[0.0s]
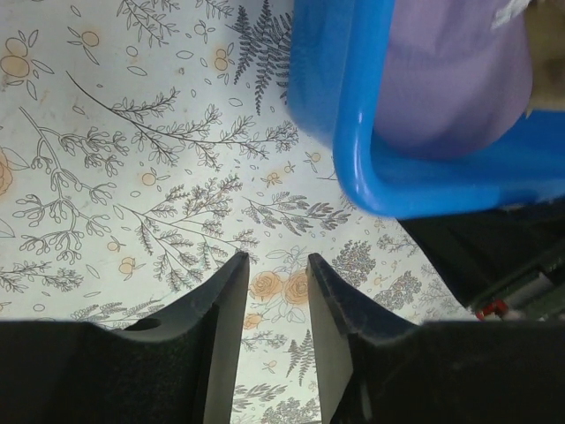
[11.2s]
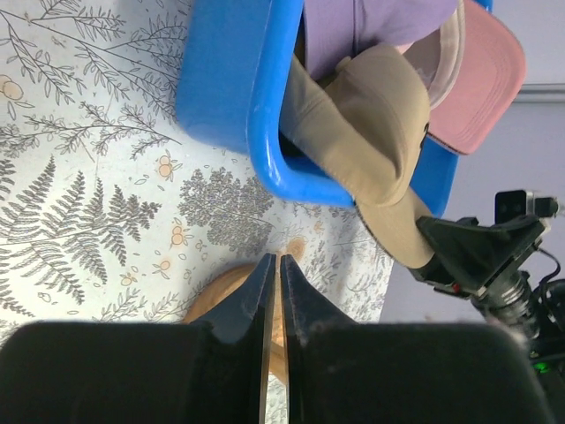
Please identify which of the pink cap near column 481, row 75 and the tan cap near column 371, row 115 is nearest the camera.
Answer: The tan cap.
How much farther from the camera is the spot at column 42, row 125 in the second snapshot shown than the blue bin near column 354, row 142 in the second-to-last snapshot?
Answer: 6.6cm.
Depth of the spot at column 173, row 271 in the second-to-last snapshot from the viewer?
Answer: Approx. 27.1cm.
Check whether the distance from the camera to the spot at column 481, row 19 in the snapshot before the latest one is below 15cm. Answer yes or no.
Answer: No.
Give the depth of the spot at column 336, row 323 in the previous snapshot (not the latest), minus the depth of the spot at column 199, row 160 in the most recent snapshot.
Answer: -21.4cm.
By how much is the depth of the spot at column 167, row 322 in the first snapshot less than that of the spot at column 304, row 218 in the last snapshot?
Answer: 35.8cm.
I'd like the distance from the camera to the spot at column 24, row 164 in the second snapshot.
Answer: Approx. 19.7cm.
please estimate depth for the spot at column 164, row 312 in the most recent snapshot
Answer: Approx. 29.7cm.
